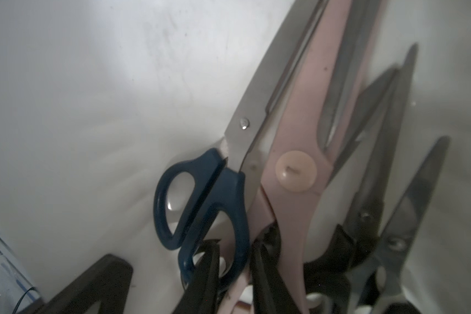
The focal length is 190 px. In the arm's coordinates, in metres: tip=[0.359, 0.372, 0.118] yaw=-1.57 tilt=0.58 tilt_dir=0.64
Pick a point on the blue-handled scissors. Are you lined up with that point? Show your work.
Blue-handled scissors: at (218, 174)
Going straight down, the gripper lands at: (236, 254)
Offset right in the picture ≈ -0.008 m
Offset up in the picture ≈ 0.039 m
Picture right, in the arm's axes = (cos(yaw), sin(yaw)) = (cos(-1.57), sin(-1.57)) = (0.001, -1.000)
Picture up, in the arm's axes = (-sin(yaw), cos(yaw)) = (1.000, 0.001)
Move = offset right × picture right + offset up × picture up = -0.008 × (0.001, -1.000) + 0.039 × (1.000, 0.001) = (0.039, 0.008) m
Goal = tip + move = (0.359, 0.372) + (0.039, 0.008) = (0.398, 0.380) m
Length of the move = √(0.039² + 0.008²) = 0.040 m
Lined up (within 0.02 m)? 0.040 ≥ 0.02, so no
